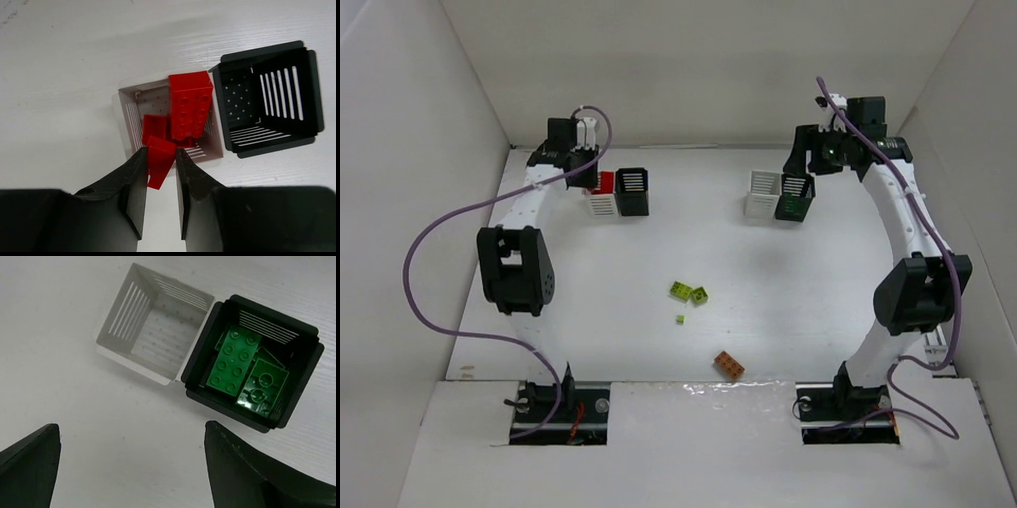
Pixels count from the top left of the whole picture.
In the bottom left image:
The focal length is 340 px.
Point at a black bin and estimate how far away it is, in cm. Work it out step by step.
Location: (301, 378)
Endpoints: (199, 337), (304, 388)
Size in pixels = √((304 − 199)² + (388 − 337)²) = 117 px
True size ≈ 8.5 cm
Depth = focal length × true size ÷ size in pixels = 340 × 8.5 ÷ 117 = 24.7 cm
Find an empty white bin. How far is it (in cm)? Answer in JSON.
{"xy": [155, 331], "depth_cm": 37.7}
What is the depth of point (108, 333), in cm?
30.2
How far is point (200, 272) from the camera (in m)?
0.366
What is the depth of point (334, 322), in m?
0.334
